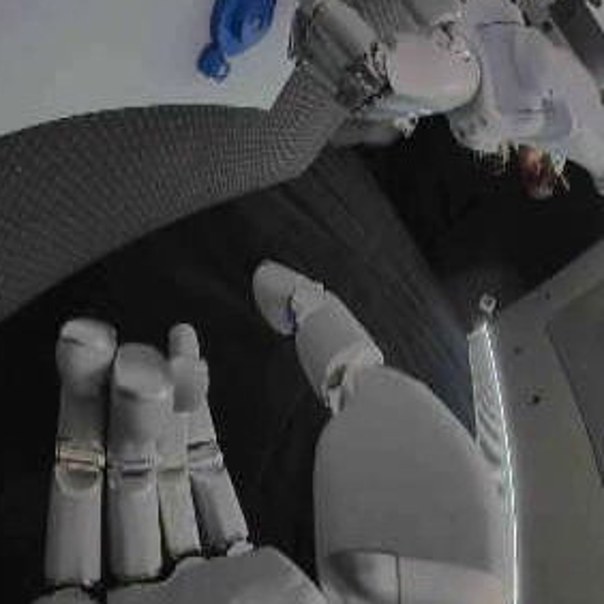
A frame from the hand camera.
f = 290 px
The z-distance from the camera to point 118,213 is 24 cm.
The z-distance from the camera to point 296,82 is 36 cm.
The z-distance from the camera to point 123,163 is 21 cm.
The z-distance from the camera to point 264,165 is 50 cm.
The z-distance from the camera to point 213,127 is 29 cm.
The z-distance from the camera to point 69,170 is 16 cm.
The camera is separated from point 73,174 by 16 cm.
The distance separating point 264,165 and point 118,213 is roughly 30 cm.
